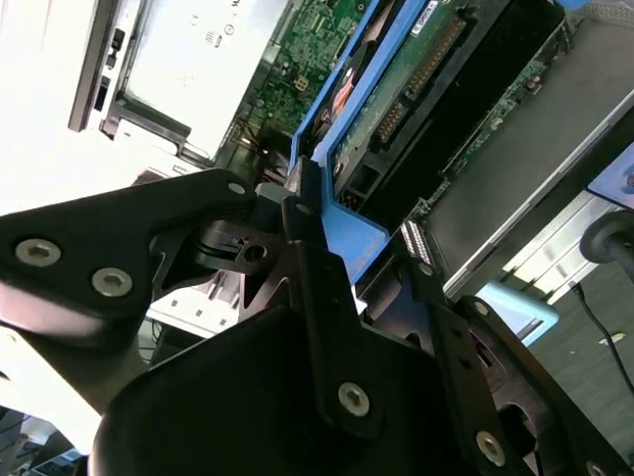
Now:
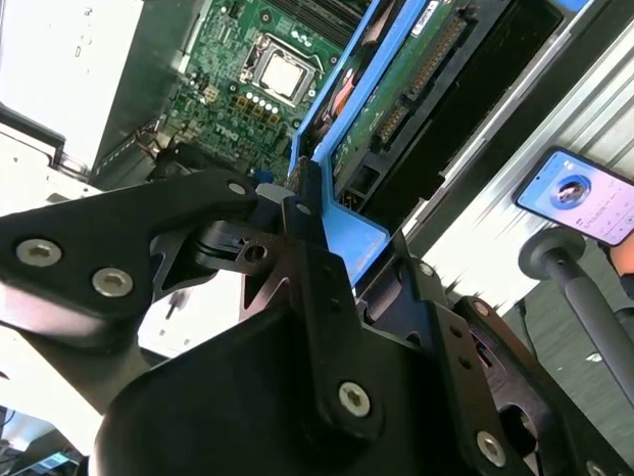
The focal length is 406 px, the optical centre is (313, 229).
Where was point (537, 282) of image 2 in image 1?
[596, 266]
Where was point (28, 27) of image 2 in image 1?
[173, 17]
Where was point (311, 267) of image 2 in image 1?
on the gripper
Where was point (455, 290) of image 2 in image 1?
[516, 275]
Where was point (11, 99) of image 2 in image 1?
[144, 89]
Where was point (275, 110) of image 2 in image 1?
hidden
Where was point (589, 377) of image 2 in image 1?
[600, 361]
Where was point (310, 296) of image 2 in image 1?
on the gripper
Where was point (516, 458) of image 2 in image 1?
on the gripper
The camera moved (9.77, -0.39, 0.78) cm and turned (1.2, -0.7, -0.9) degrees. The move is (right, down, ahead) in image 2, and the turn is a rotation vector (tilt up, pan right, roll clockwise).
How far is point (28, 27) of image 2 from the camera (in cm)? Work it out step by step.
Same point in image 1: (173, 17)
Lens distortion: small
Without the rotation = (173, 17) rotated by (-1.2, 0.7, 0.9) degrees = (183, 26)
Disparity in x = 183 - 28 = 155 px
Pixels from centre = 183 - 313 = -130 px
Depth = (focal length · move right - pixels from centre · move ahead) / disparity = (406 · 9.77 - (-130) · 0.78) / 155 = (3966.62 - (-101.4)) / 155 = 4068.02 / 155 = 26.2 cm
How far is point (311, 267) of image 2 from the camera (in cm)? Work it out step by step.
Same point in image 1: it moves with the camera, so can't triangulate
Depth ≈ 9.3 cm
